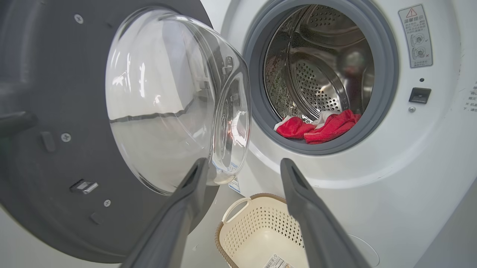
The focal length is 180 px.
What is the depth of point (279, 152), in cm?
49.2
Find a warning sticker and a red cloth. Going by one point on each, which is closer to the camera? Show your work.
Warning sticker: at (413, 19), depth ~ 22.4 cm
Red cloth: at (340, 122), depth ~ 41.1 cm
Comparison: 22.4 < 41.1
Answer: warning sticker
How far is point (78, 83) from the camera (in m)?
0.150
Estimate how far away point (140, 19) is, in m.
0.201
